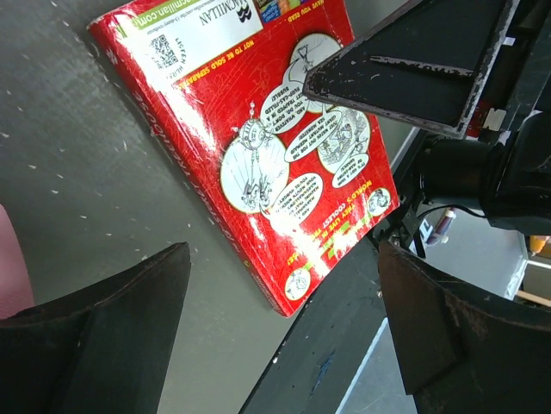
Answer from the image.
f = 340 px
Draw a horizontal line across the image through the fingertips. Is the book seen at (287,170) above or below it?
above
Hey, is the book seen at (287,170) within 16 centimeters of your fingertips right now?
yes
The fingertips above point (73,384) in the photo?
yes
